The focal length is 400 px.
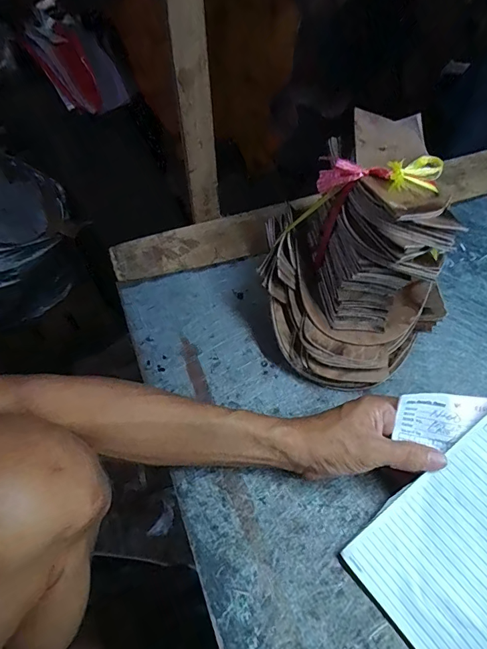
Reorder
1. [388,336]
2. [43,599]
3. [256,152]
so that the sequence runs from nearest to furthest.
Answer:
[43,599], [388,336], [256,152]

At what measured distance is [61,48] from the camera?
102.5cm

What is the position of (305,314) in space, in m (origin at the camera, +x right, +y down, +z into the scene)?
(0.064, -0.011, 0.413)

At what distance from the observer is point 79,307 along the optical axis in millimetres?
1286

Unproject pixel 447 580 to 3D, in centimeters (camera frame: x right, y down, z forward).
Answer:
(15.3, 19.3, 30.2)

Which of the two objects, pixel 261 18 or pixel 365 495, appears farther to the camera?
pixel 261 18

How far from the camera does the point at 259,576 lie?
0.323 m

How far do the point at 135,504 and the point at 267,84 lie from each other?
1364mm

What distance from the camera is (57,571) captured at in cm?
28.3

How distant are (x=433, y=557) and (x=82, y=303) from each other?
47.28 inches

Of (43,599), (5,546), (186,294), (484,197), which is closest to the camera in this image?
(5,546)

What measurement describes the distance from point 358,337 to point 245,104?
1197mm

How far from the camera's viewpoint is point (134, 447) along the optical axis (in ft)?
1.123

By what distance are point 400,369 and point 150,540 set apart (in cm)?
98.0

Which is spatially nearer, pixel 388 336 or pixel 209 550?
pixel 209 550

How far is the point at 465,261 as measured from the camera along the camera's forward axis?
0.531 meters

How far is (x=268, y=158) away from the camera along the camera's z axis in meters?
1.514

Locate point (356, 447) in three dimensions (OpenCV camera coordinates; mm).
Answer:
(90, 98, 320)

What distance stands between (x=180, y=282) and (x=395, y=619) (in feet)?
1.257

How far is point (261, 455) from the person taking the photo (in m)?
0.342

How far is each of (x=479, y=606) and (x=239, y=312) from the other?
1.094ft

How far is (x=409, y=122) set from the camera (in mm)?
379

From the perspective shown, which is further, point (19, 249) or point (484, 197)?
point (19, 249)
